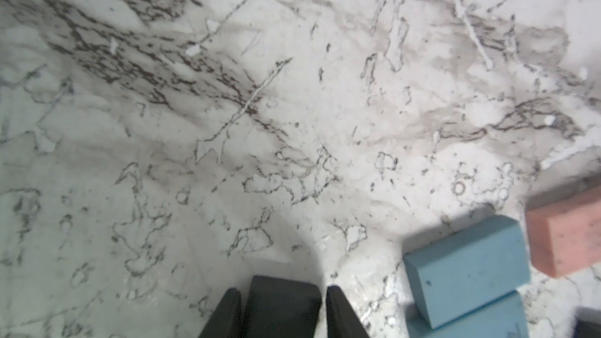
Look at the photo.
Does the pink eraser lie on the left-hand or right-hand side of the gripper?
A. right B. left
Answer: A
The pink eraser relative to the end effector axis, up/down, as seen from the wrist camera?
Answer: 17 millimetres up.
